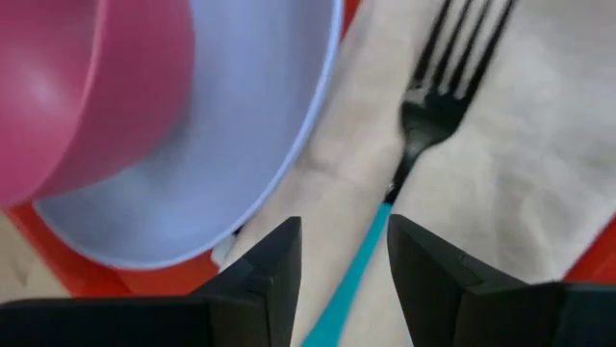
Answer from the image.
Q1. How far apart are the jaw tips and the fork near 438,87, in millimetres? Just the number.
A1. 71

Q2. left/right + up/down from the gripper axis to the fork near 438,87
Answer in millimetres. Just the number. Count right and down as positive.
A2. [41, -44]

